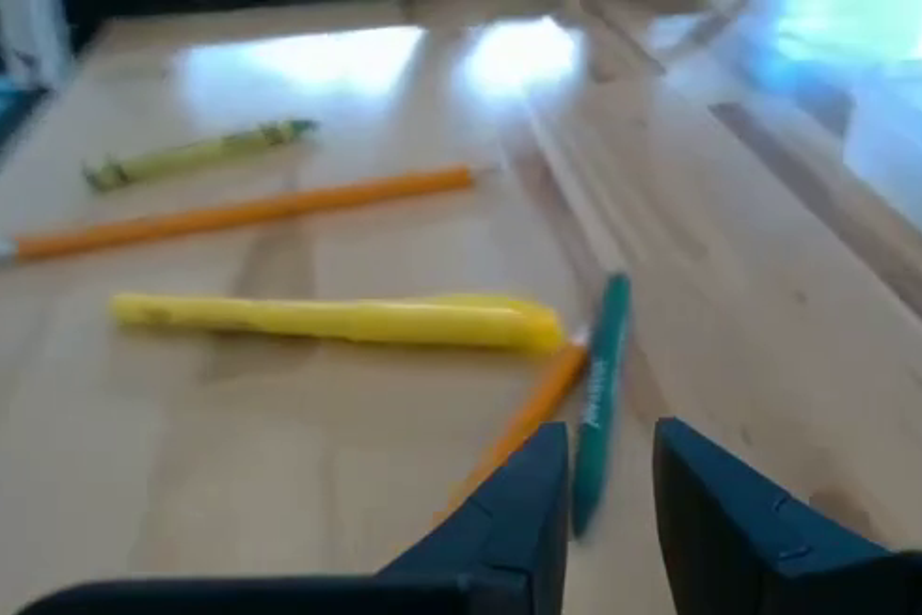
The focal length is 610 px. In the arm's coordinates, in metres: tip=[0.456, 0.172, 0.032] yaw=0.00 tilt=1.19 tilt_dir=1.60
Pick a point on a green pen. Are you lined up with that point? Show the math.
Green pen: pixel (599, 378)
Spot straight below the gripper: (610, 549)
Error right in the image ≈ 0.000 m
Error up in the image ≈ 0.047 m
Image right, in the arm's axes = (cos(yaw), sin(yaw)) = (cos(0.00), sin(0.00)) = (1.000, 0.000)
Image up, in the arm's axes = (-sin(yaw), cos(yaw)) = (0.000, 1.000)
Move = error right × image right + error up × image up = 0.000 × (1.000, 0.000) + 0.047 × (0.000, 1.000) = (0.000, 0.047) m
Target = tip + move = (0.456, 0.172) + (0.000, 0.047) = (0.456, 0.219) m
Length of the move = √(0.000² + 0.047²) = 0.047 m
Lined up (within 0.02 m)? 0.047 ≥ 0.02, so no
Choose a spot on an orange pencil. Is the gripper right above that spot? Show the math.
Orange pencil: pixel (529, 403)
Spot straight below the gripper: (610, 549)
Error right in the image ≈ -0.019 m
Error up in the image ≈ 0.040 m
Image right, in the arm's axes = (cos(yaw), sin(yaw)) = (cos(0.00), sin(0.00)) = (1.000, 0.000)
Image up, in the arm's axes = (-sin(yaw), cos(yaw)) = (0.000, 1.000)
Move = error right × image right + error up × image up = -0.019 × (1.000, 0.000) + 0.040 × (0.000, 1.000) = (-0.019, 0.040) m
Target = tip + move = (0.456, 0.172) + (-0.019, 0.040) = (0.437, 0.212) m
Length of the move = √((-0.019)² + 0.040²) = 0.044 m
Lined up (within 0.02 m)? 0.044 ≥ 0.02, so no
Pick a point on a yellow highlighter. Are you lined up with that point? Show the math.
Yellow highlighter: pixel (341, 320)
Spot straight below the gripper: (610, 549)
Error right in the image ≈ -0.075 m
Error up in the image ≈ 0.068 m
Image right, in the arm's axes = (cos(yaw), sin(yaw)) = (cos(0.00), sin(0.00)) = (1.000, 0.000)
Image up, in the arm's axes = (-sin(yaw), cos(yaw)) = (0.000, 1.000)
Move = error right × image right + error up × image up = -0.075 × (1.000, 0.000) + 0.068 × (0.000, 1.000) = (-0.075, 0.068) m
Target = tip + move = (0.456, 0.172) + (-0.075, 0.068) = (0.381, 0.240) m
Length of the move = √((-0.075)² + 0.068²) = 0.101 m
Lined up (within 0.02 m)? 0.101 ≥ 0.02, so no
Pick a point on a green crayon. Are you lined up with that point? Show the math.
Green crayon: pixel (202, 155)
Spot straight below the gripper: (610, 549)
Error right in the image ≈ -0.164 m
Error up in the image ≈ 0.176 m
Image right, in the arm's axes = (cos(yaw), sin(yaw)) = (cos(0.00), sin(0.00)) = (1.000, 0.000)
Image up, in the arm's axes = (-sin(yaw), cos(yaw)) = (0.000, 1.000)
Move = error right × image right + error up × image up = -0.164 × (1.000, 0.000) + 0.176 × (0.000, 1.000) = (-0.164, 0.176) m
Target = tip + move = (0.456, 0.172) + (-0.164, 0.176) = (0.292, 0.348) m
Length of the move = √((-0.164)² + 0.176²) = 0.241 m
Lined up (within 0.02 m)? 0.241 ≥ 0.02, so no
